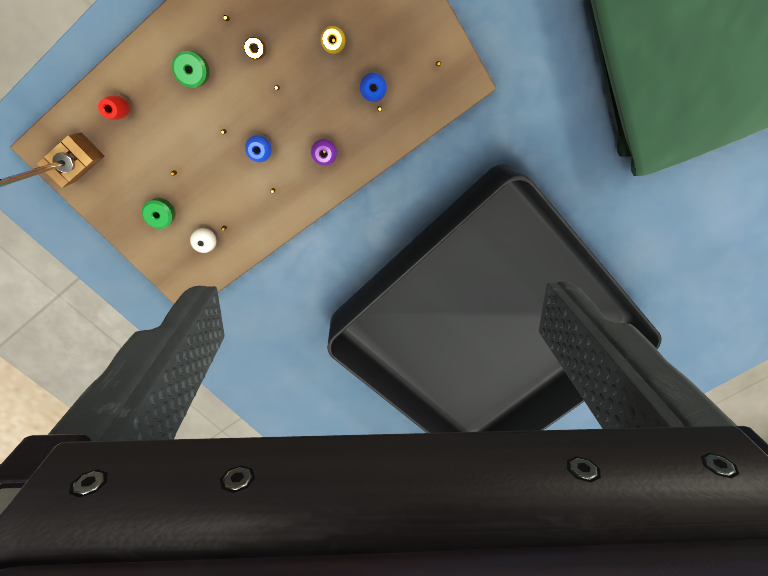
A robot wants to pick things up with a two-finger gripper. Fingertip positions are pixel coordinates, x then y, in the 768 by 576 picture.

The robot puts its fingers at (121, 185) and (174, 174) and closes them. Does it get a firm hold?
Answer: No

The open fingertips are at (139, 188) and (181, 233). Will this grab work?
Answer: Yes

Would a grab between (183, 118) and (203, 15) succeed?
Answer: Yes

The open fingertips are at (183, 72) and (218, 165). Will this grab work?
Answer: No

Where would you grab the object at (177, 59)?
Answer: [[185, 33], [199, 102]]

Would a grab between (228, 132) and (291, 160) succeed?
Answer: Yes

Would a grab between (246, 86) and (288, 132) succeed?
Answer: No

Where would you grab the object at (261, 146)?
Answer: [[240, 124], [280, 168]]

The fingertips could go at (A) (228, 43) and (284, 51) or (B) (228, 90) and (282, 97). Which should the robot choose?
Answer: A

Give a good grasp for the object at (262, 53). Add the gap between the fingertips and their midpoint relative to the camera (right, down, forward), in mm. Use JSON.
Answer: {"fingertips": [[256, 18], [256, 74]], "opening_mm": 35, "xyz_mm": [-89, -168, 329]}

